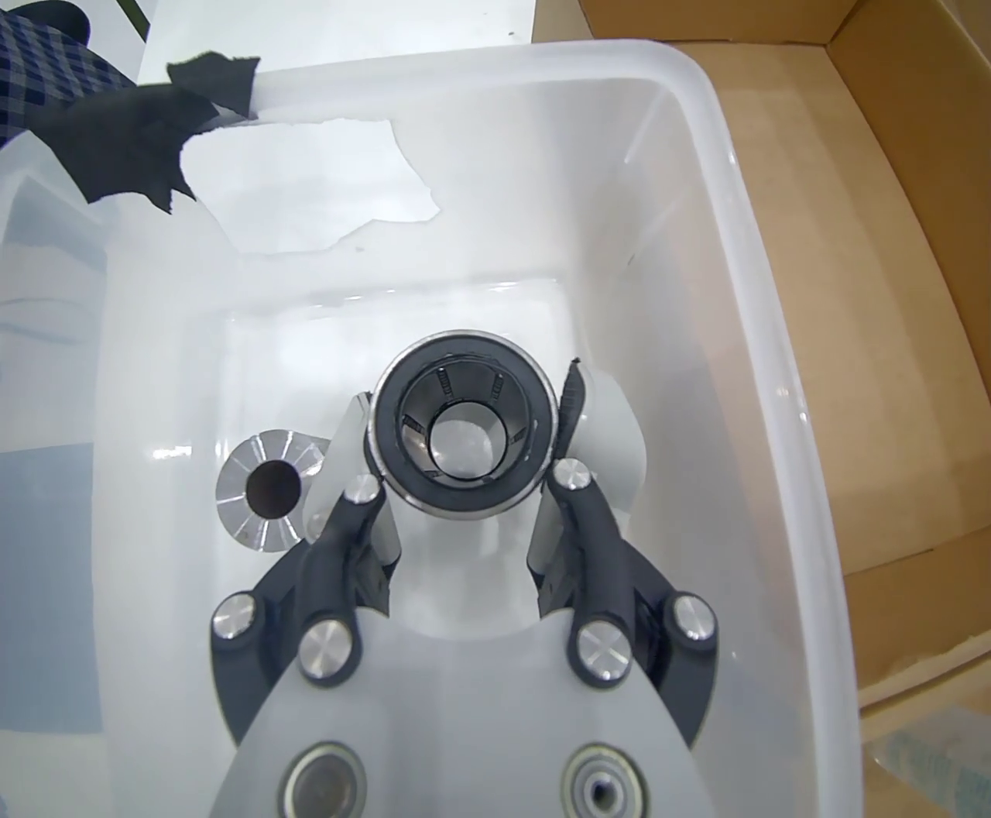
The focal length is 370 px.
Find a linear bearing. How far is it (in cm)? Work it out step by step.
Pixel: (391, 435)
Endpoints: (445, 517), (481, 332)
Span in pixels = sqrt((481 - 445)**2 + (517 - 332)**2) = 188 px
Actual span ~ 5.1 cm
Distance = focal length * actual span / span in pixels = 370 * 5.1 / 188 = 10.0 cm
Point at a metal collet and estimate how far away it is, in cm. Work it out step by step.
Pixel: (234, 465)
Endpoints: (250, 548), (282, 429)
Span in pixels = sqrt((282 - 250)**2 + (548 - 429)**2) = 123 px
Actual span ~ 3.7 cm
Distance = focal length * actual span / span in pixels = 370 * 3.7 / 123 = 11.1 cm
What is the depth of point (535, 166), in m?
0.12
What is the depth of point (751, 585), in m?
0.08
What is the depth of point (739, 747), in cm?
8.2
